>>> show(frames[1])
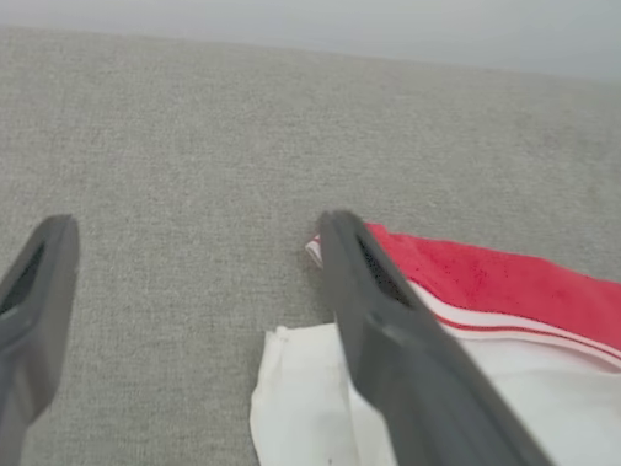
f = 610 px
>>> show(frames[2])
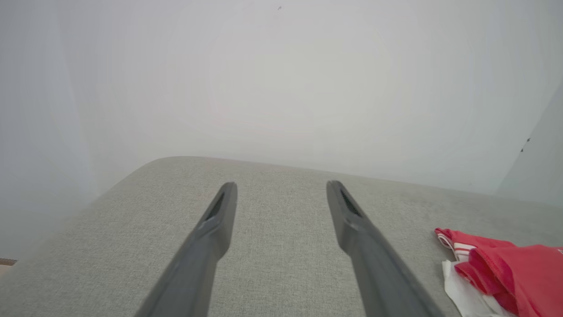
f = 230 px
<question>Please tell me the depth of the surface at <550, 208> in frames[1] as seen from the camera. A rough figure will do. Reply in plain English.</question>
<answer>13 in.</answer>
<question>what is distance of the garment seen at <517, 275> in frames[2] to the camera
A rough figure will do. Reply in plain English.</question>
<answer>The camera is 8 in from the garment seen at <517, 275> in frames[2].</answer>
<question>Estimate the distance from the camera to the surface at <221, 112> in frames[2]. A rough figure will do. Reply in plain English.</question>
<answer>Roughly 24 in from the viewpoint.</answer>
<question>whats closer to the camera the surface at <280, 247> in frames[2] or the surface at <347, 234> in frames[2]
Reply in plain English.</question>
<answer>Closer: the surface at <347, 234> in frames[2]</answer>
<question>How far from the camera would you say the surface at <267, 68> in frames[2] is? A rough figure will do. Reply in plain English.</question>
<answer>I'd estimate 22 in.</answer>
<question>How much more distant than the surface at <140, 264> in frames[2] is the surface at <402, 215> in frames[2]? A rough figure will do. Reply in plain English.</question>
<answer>4 in more distance.</answer>
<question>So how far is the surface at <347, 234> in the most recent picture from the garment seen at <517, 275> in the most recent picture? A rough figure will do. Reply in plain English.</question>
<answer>About 10 in apart.</answer>
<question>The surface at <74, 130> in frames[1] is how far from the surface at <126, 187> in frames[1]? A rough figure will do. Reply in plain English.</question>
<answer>About 2 in.</answer>
